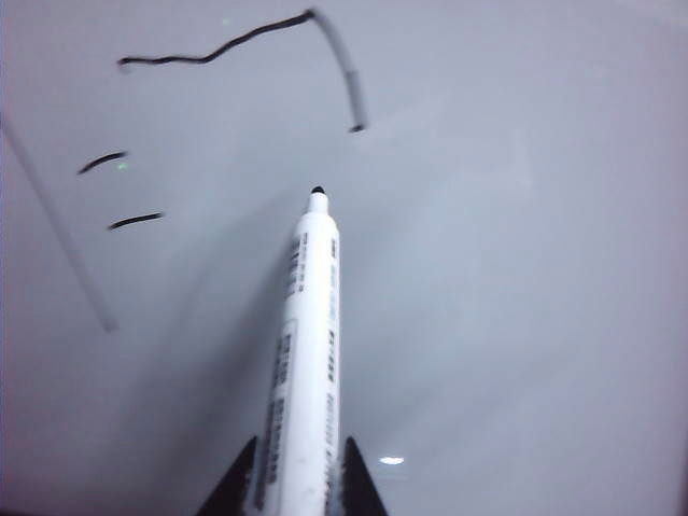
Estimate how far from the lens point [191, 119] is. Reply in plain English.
The range from the camera to point [191, 119] is 18.3 cm.
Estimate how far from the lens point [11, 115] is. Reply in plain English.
The range from the camera to point [11, 115] is 20.3 cm.
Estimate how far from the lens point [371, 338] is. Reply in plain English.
The range from the camera to point [371, 338] is 22.2 cm.
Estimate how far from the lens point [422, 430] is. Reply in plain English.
The range from the camera to point [422, 430] is 24.7 cm.
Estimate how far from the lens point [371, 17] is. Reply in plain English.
The range from the camera to point [371, 17] is 15.0 cm.
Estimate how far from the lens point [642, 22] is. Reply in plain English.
The range from the camera to point [642, 22] is 13.4 cm.
